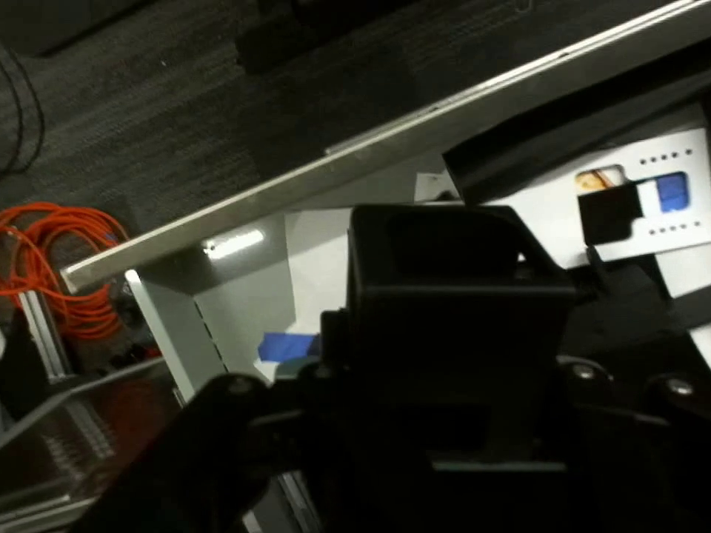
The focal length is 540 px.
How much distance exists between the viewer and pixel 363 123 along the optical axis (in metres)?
1.037

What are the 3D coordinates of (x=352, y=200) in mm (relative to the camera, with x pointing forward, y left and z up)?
(374, 2, 45)

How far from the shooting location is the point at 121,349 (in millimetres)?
1211

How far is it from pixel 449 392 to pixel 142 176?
1127 mm

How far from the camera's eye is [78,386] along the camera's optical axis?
1121mm

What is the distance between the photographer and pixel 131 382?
0.982 meters

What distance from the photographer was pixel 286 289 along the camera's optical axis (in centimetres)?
39.7

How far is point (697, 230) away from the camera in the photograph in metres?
0.352

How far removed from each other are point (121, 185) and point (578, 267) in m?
1.028

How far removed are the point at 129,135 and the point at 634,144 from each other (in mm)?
1015

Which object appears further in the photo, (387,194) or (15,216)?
(15,216)

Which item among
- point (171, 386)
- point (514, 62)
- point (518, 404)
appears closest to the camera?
point (518, 404)

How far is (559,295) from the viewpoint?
0.377 feet

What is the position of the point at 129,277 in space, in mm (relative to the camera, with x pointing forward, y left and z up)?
(349, 149, -8)

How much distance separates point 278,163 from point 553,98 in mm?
814

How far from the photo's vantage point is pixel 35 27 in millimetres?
1065

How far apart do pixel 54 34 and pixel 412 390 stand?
4.029 feet

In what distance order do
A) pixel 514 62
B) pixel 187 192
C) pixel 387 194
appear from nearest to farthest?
pixel 387 194 < pixel 514 62 < pixel 187 192

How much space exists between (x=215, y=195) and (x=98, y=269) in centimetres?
81.1

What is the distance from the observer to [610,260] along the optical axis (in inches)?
14.16

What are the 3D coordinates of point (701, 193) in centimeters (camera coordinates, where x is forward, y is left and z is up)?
(34.7, -21.0, 4.5)

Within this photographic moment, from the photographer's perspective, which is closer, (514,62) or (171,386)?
(171,386)

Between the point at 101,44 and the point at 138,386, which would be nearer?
the point at 138,386
